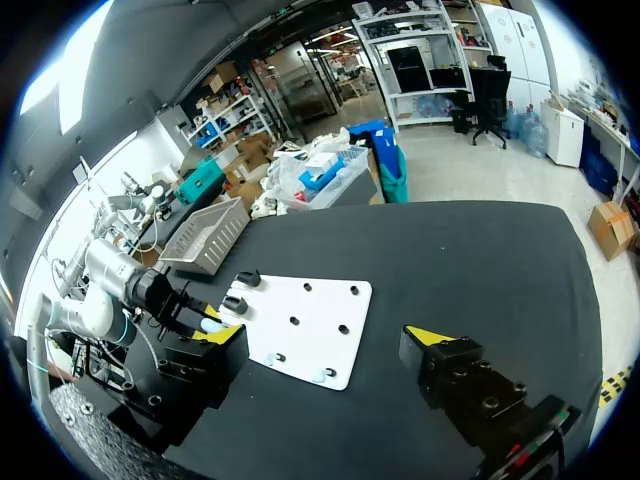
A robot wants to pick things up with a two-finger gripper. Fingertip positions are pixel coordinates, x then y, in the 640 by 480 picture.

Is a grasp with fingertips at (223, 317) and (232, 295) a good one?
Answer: No

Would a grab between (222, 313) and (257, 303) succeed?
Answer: No

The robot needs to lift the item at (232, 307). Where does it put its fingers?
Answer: [[235, 320], [244, 296]]

